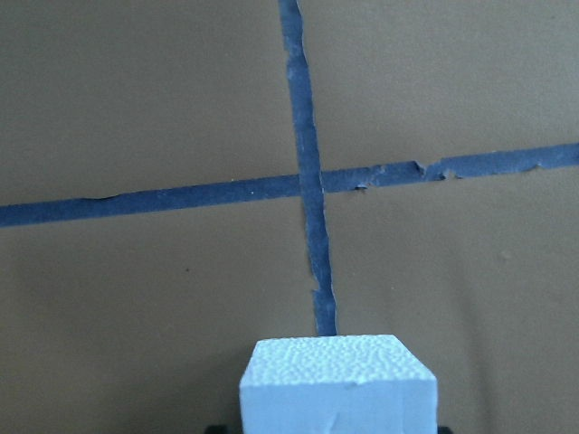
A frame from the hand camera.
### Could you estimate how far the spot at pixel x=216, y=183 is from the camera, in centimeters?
Roughly 18.9 centimeters.

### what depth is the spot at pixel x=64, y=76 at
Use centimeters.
Roughly 19.5 centimeters.

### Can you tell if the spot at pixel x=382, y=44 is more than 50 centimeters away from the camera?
No.

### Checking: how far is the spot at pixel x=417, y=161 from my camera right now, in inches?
Roughly 7.3 inches.

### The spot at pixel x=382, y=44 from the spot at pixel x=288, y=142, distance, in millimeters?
Roughly 61 millimeters.

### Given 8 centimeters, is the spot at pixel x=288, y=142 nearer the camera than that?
No.

